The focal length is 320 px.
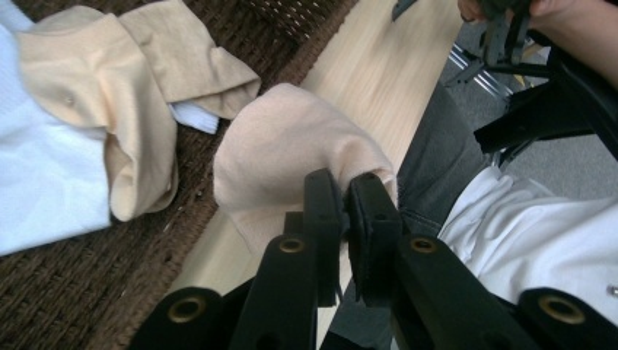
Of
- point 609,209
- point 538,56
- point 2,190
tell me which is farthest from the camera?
point 538,56

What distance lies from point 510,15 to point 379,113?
15.7cm

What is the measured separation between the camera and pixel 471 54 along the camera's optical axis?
1260 millimetres

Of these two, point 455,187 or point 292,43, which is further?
point 455,187

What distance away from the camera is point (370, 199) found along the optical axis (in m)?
0.089

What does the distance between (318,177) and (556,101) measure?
1.752ft

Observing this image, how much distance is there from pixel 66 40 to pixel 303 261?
0.263 metres

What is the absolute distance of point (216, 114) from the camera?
0.283 m

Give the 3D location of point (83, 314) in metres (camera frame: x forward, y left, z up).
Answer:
(0.242, 0.174, -0.107)

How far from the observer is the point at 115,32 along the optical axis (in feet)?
0.781

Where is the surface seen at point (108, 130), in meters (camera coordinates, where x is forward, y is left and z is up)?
(0.228, 0.146, 0.033)

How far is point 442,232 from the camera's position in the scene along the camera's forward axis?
0.449 metres

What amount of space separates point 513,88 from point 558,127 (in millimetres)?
1084

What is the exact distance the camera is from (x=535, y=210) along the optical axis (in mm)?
396

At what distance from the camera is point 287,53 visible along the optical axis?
32.7 centimetres

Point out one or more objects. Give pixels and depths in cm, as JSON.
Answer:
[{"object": "beige sock", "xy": [292, 155], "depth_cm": 13.7}, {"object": "white cloth", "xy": [40, 175], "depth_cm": 23.2}]

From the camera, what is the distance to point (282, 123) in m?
0.151

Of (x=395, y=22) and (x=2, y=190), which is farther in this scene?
(x=395, y=22)
